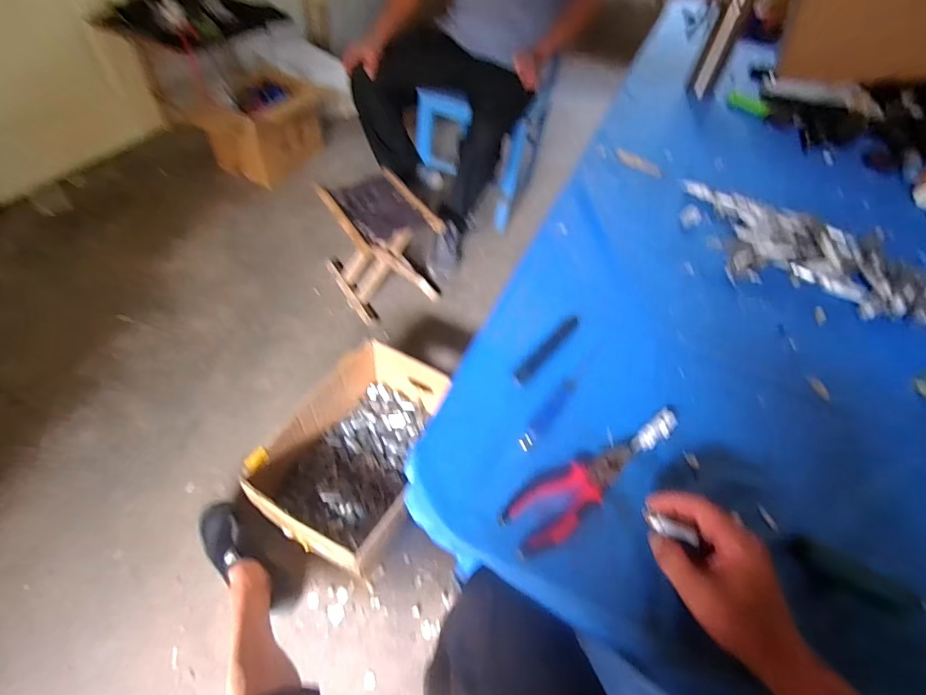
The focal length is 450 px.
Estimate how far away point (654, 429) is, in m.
0.494
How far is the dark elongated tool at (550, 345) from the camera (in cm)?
56.7
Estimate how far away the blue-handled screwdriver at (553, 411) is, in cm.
52.0
